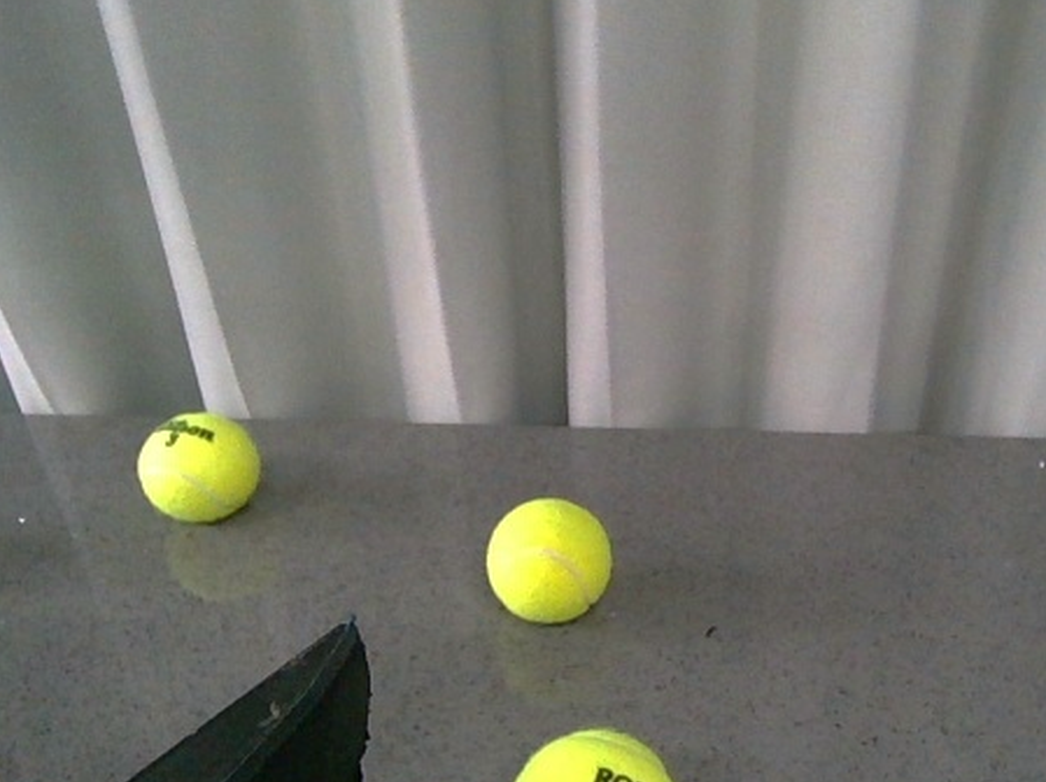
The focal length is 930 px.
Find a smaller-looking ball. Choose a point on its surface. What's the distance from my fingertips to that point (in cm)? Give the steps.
Where the fingertips would meet: pixel (737, 657), depth ≈ 10.0 cm
Smaller-looking ball: pixel (201, 459), depth ≈ 55.8 cm
Forward = object depth − fingertip depth = 55.8 − 10.0 = 45.8 cm
Right of the fingertips ≈ -28.8 cm
Down from the fingertips ≈ -1.6 cm
Total distance = √(forward² + right² + down²) = √(45.8² + (-28.8)² + (-1.6)²) = 54.1 cm
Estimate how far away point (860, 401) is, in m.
0.715
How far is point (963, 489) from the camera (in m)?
0.649
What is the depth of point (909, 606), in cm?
53.8
